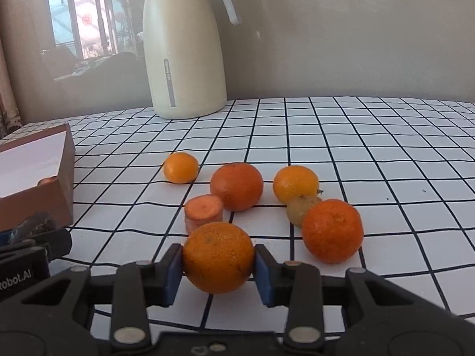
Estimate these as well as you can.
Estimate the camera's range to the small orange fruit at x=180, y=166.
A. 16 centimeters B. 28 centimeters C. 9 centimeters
B
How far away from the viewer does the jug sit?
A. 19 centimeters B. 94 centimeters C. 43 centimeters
C
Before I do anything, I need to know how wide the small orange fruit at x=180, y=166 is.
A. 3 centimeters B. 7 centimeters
A
